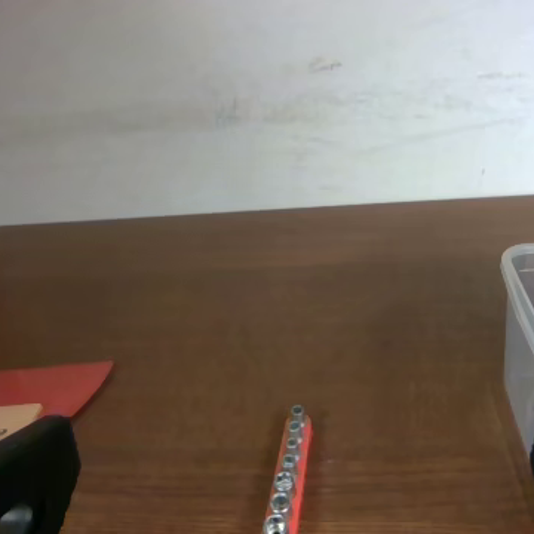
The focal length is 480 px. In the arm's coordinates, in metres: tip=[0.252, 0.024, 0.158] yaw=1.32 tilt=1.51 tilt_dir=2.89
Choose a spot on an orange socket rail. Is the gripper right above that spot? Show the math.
Orange socket rail: at (292, 459)
Where the gripper would land: below the image
Gap right in the image ≈ -0.022 m
Gap up in the image ≈ 0.119 m
Image right, in the arm's axes = (cos(yaw), sin(yaw)) = (cos(1.32), sin(1.32)) = (0.248, 0.969)
Image up, in the arm's axes = (-sin(yaw), cos(yaw)) = (-0.969, 0.248)
Move = gap right × image right + gap up × image up = -0.022 × (0.248, 0.969) + 0.119 × (-0.969, 0.248) = (-0.121, 0.008) m
New position = tip + move = (0.252, 0.024) + (-0.121, 0.008) = (0.131, 0.032) m
Distance to move = √((-0.121)² + 0.008²) = 0.121 m
Lined up (within 0.02 m)? 0.121 ≥ 0.02, so no
